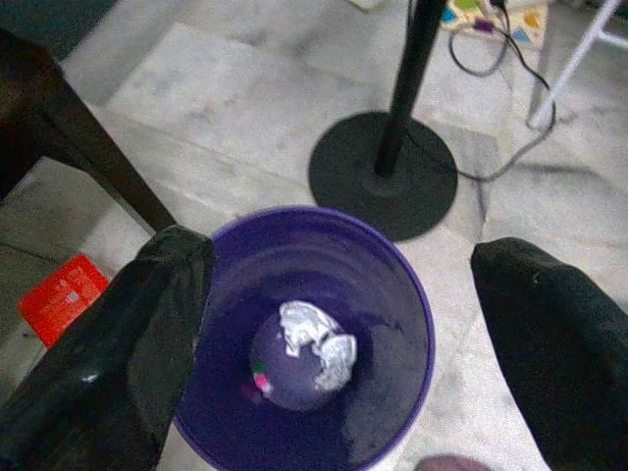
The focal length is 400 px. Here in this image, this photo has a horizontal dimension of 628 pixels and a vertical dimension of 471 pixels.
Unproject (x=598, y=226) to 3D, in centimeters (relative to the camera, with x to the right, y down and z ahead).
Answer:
(52.7, -1.4, 73.1)

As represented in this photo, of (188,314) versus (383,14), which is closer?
(188,314)

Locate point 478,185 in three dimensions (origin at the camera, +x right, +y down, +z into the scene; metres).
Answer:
(0.322, -0.092, 0.769)

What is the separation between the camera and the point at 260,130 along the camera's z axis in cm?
82.8

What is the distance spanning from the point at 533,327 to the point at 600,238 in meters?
0.805

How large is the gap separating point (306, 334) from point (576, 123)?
70.0cm

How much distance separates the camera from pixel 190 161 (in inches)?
31.62

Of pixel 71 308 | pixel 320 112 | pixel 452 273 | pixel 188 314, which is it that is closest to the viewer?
pixel 188 314

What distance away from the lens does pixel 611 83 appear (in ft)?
2.792

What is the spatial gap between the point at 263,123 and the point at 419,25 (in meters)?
0.424

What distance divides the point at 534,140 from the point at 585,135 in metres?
0.105

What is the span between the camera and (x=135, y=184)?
20.89 inches

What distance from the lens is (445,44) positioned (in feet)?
2.986

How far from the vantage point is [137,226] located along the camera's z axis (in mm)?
753

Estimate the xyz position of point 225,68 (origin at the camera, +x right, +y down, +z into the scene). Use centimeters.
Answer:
(-19.3, -36.9, 89.0)

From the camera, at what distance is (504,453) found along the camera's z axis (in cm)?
59.7

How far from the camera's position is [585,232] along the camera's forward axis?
0.727m

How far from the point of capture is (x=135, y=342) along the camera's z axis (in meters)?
0.060

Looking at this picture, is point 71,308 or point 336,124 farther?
point 336,124

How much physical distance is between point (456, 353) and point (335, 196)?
34.4cm

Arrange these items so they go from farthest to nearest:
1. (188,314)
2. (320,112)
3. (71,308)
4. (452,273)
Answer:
(320,112), (452,273), (71,308), (188,314)

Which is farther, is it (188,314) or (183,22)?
(183,22)

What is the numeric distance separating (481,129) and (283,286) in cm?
53.3
